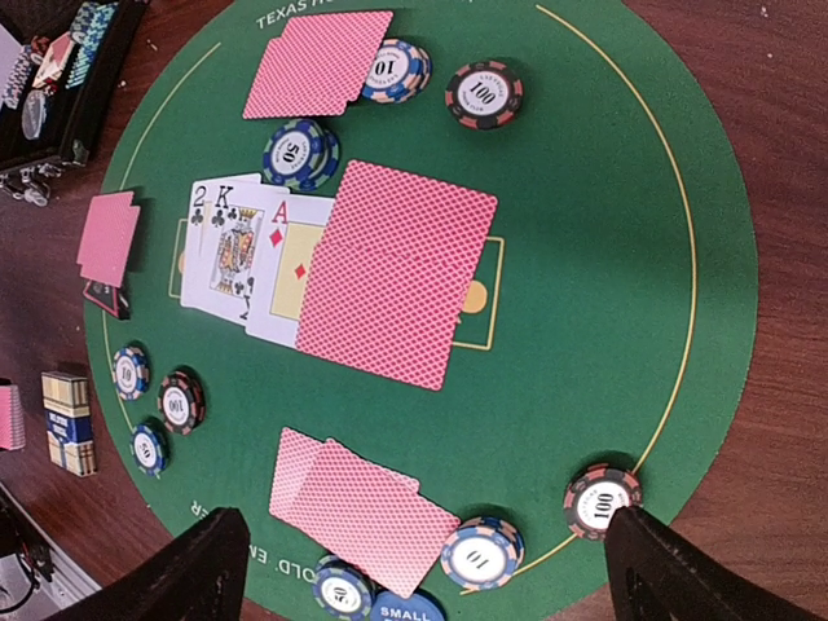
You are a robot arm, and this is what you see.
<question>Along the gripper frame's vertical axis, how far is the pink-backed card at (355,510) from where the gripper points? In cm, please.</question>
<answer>11.1 cm down</answer>
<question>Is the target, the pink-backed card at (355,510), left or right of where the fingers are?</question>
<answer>Left</answer>
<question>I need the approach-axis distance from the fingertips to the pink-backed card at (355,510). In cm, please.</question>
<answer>10.2 cm</answer>
